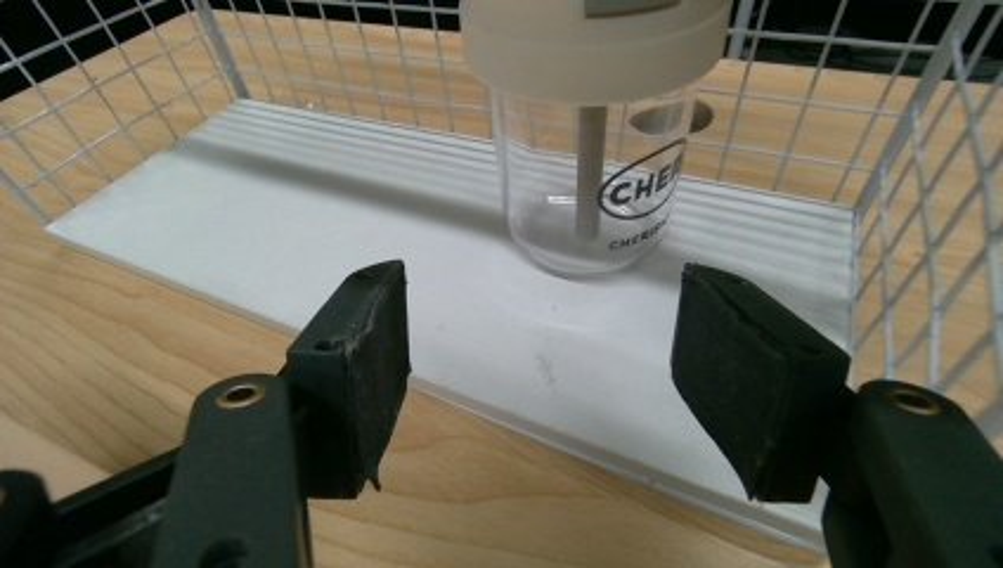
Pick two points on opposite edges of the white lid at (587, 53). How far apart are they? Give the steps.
Physical span ≈ 7.6 cm
Edge pixels: (467, 53), (720, 53)
Span in pixels = 720 - 467 = 253 px
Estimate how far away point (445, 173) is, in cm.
27.7
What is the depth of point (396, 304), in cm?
9.5
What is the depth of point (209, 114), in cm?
39.1
